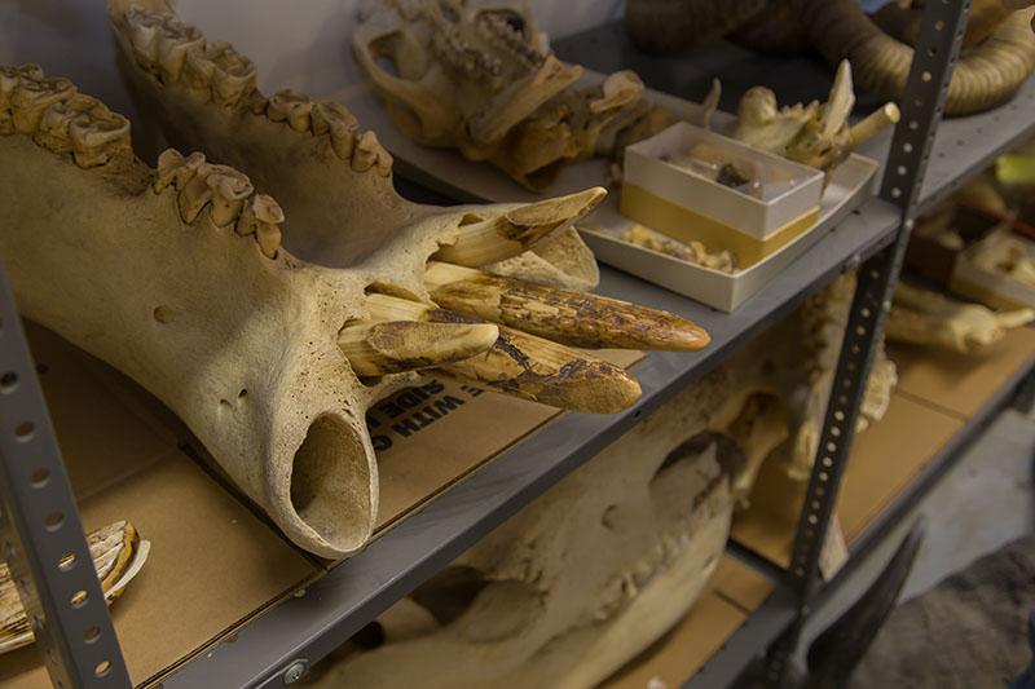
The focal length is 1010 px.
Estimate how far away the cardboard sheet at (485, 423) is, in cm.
94.4
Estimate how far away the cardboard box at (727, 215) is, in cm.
116.9
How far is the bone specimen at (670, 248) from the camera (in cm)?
115.7
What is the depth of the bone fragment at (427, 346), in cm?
75.3
